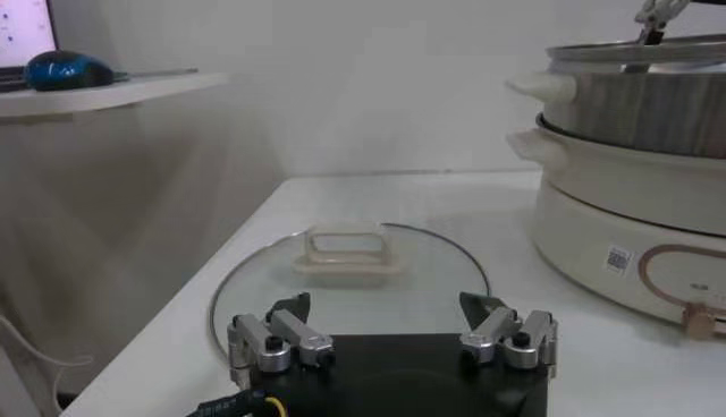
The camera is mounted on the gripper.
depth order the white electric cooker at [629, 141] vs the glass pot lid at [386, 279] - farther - The glass pot lid.
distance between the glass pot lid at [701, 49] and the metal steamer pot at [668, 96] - 3 cm.
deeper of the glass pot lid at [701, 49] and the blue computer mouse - The blue computer mouse.
